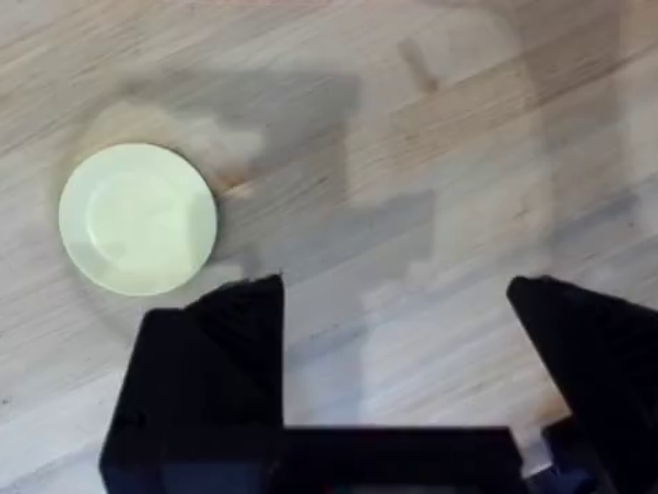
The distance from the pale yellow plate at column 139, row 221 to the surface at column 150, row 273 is 41 millimetres.
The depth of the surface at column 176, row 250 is 374 millimetres.
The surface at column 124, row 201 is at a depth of 361 millimetres.
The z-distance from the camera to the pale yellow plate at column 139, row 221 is 366 millimetres.
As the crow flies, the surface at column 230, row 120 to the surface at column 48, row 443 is 301 millimetres.
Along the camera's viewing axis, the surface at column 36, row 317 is 369 millimetres out.
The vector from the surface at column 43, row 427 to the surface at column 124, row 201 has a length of 199 millimetres.
